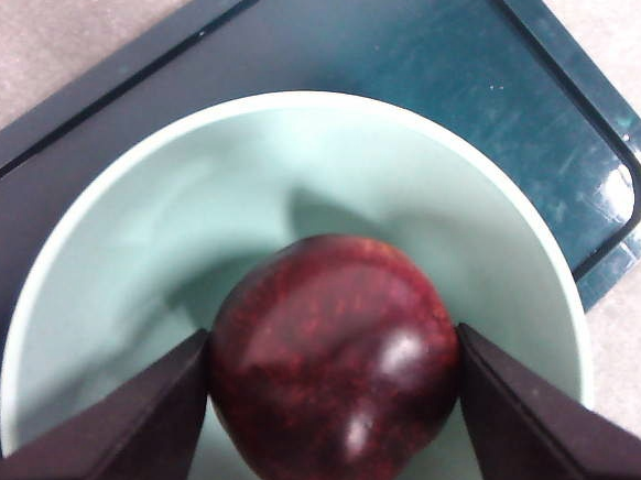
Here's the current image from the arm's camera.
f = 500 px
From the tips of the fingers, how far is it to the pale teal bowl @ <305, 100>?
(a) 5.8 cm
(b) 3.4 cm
(a) 5.8 cm
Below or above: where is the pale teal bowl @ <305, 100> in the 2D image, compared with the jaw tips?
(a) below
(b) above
(b) above
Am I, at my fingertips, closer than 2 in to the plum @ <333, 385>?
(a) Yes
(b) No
(a) Yes
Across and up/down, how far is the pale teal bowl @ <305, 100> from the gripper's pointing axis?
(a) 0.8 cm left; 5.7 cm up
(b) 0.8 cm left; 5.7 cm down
(a) 0.8 cm left; 5.7 cm up
